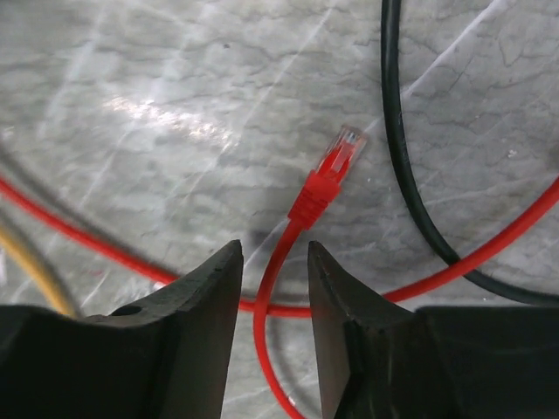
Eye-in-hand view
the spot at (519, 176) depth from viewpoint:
13.9 centimeters.
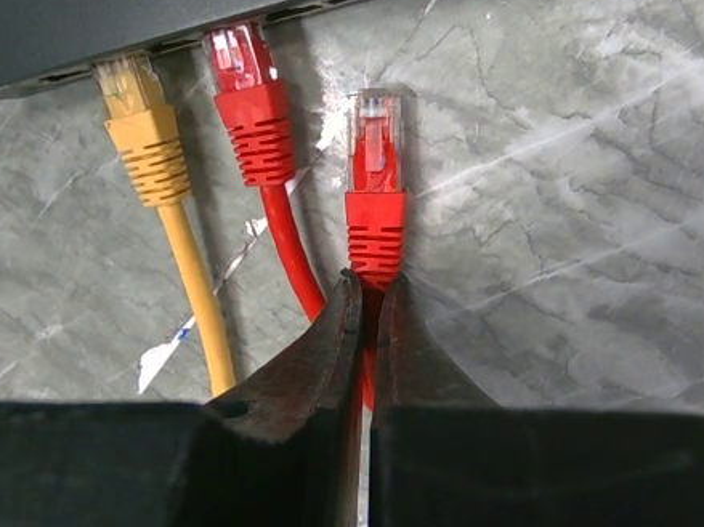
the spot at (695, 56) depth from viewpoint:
11.7 centimeters.
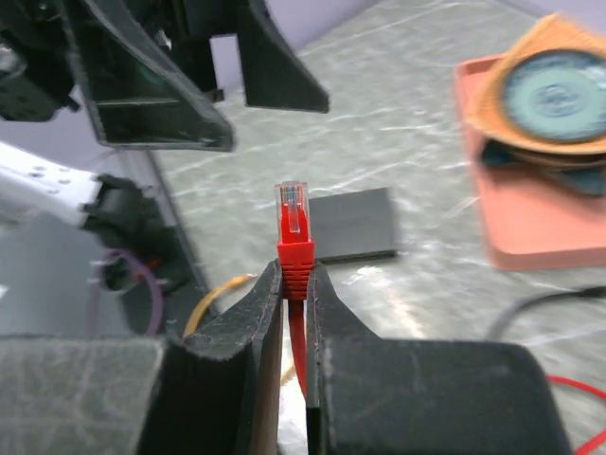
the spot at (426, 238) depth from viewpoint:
50.2 centimeters.
